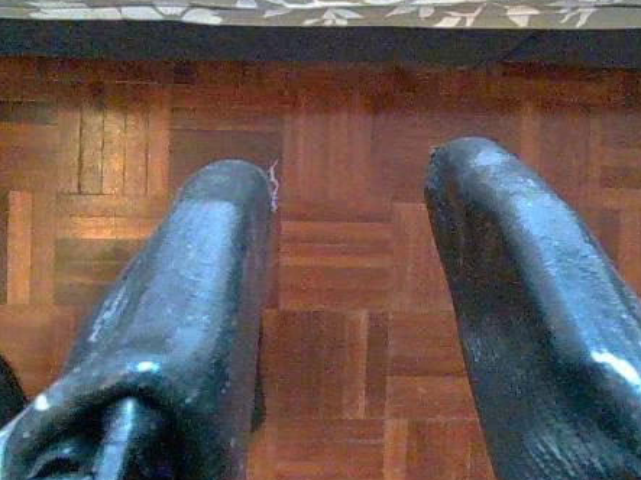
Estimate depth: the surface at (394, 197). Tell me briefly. Roughly 27.8 in from the viewpoint.
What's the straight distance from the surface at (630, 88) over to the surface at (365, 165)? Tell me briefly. roughly 14.0 in
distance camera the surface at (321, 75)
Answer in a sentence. It's about 27.2 in away.
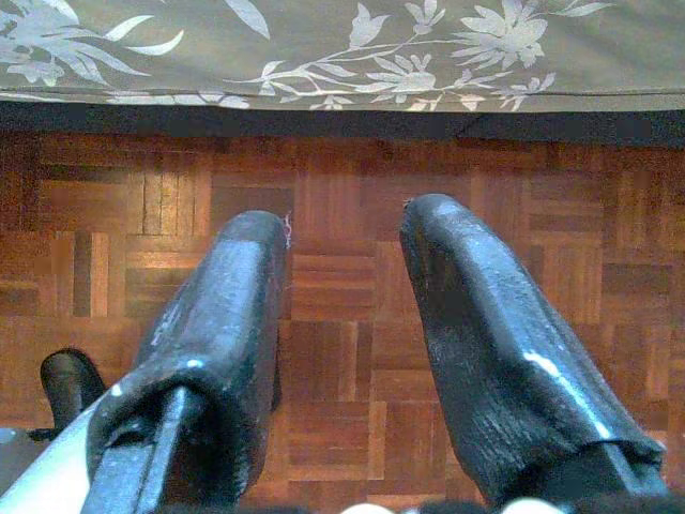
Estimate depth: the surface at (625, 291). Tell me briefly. Roughly 30.4 in from the viewpoint.
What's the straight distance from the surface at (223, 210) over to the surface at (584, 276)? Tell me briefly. roughly 24.9 in
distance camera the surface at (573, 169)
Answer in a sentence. It's about 29.3 in away.
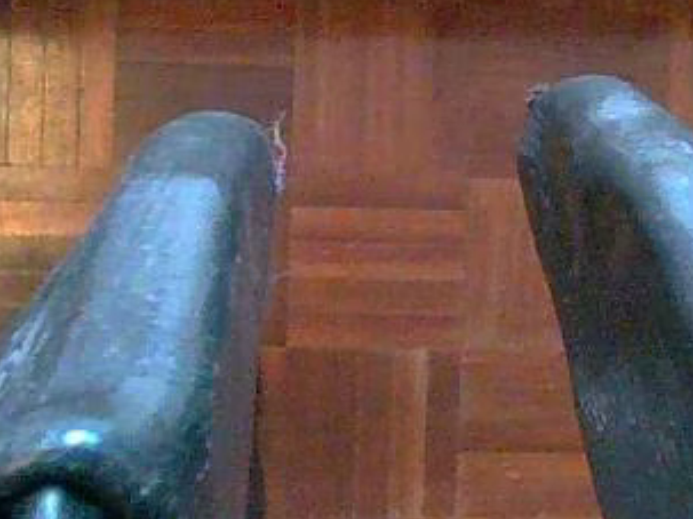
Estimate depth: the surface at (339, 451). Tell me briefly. Roughly 28.6 in from the viewpoint.
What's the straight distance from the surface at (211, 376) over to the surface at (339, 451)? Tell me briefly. roughly 26.8 in
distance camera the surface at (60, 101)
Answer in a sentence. It's about 27.0 in away.
